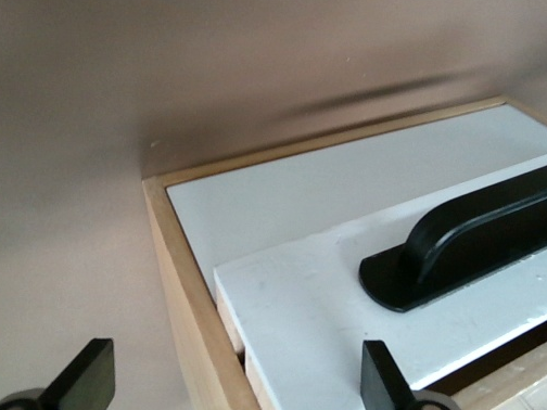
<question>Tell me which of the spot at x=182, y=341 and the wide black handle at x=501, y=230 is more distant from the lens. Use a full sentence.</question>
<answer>Of the two, the spot at x=182, y=341 and the wide black handle at x=501, y=230, the farther is the spot at x=182, y=341.</answer>
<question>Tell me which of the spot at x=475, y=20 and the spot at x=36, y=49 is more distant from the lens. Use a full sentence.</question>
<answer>Of the two, the spot at x=475, y=20 and the spot at x=36, y=49, the farther is the spot at x=475, y=20.</answer>
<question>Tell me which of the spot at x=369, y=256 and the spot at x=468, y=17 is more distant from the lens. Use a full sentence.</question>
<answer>Of the two, the spot at x=369, y=256 and the spot at x=468, y=17, the farther is the spot at x=468, y=17.</answer>
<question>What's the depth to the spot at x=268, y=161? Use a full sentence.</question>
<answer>Looking through the camera, the spot at x=268, y=161 is about 309 millimeters away.</answer>
